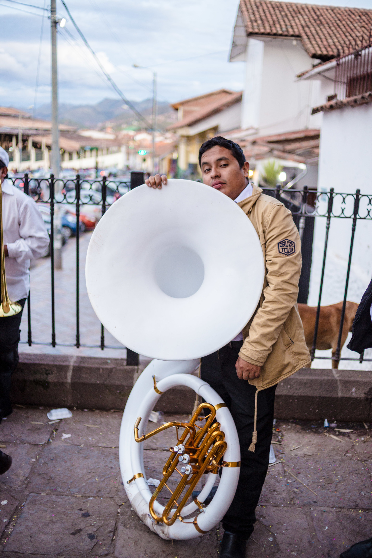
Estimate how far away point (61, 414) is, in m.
2.916
